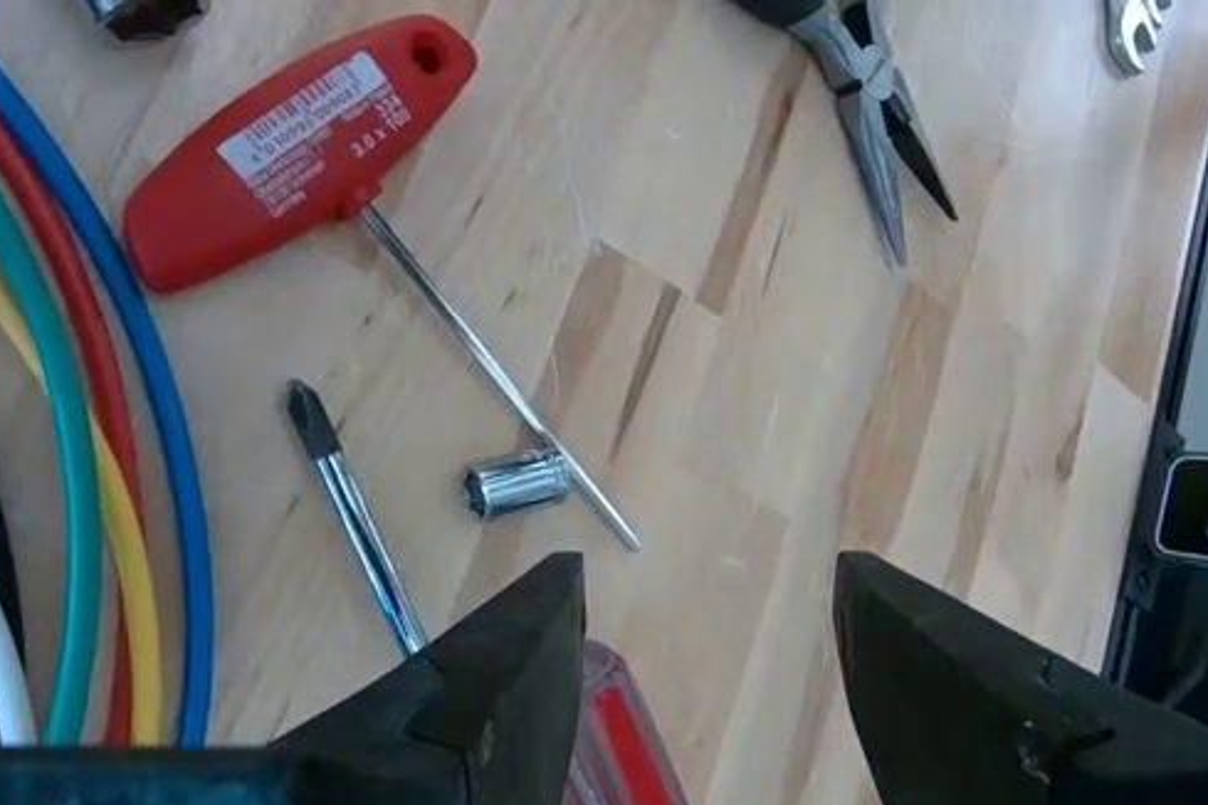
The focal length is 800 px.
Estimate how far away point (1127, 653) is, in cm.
33.5
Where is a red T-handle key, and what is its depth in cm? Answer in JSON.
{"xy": [277, 171], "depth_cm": 14.2}
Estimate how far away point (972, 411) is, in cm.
27.7
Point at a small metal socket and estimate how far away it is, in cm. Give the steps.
Pixel: (520, 482)
Opposite edges: (465, 496), (565, 470)
Span in the image = √((565 - 465)² + (496 - 470)²) = 103 px
Real span ≈ 2.3 cm
Distance = focal length × real span / span in the image = 800 × 2.3 / 103 = 17.9 cm
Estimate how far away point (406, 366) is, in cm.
17.0
